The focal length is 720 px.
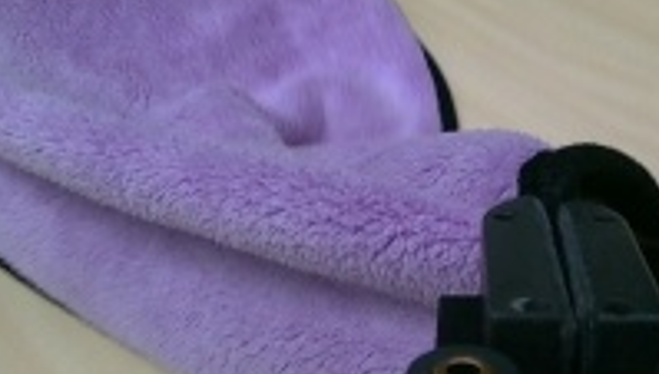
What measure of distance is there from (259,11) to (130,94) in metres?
0.07

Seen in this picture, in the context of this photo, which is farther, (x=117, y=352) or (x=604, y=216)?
(x=117, y=352)

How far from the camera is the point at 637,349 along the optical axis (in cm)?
6.9

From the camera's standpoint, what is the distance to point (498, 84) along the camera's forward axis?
0.997 ft

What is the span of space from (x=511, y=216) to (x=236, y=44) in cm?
23.5

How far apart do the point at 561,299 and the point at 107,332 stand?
0.646ft

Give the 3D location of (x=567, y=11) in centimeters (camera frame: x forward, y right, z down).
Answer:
(33.1, 11.3, -8.4)

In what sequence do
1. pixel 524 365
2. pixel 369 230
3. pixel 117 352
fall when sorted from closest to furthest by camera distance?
1. pixel 524 365
2. pixel 369 230
3. pixel 117 352

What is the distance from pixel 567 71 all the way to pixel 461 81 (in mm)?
47

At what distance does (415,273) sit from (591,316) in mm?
77

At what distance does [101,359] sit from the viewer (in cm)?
24.7

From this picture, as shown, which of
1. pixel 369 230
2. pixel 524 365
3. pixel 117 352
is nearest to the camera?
pixel 524 365

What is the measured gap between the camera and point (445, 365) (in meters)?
0.07

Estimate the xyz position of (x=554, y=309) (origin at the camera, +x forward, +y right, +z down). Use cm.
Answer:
(7.4, 2.4, 1.3)

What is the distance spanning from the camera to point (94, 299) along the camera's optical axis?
236 mm

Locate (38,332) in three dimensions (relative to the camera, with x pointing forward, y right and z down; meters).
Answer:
(0.259, -0.094, 0.048)

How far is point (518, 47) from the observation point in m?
0.32

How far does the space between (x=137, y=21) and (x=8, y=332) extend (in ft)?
0.43

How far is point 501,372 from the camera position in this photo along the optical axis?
68 mm

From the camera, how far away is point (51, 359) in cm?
25.1

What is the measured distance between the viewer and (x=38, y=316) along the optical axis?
0.27 m

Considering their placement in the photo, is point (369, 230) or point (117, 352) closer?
point (369, 230)
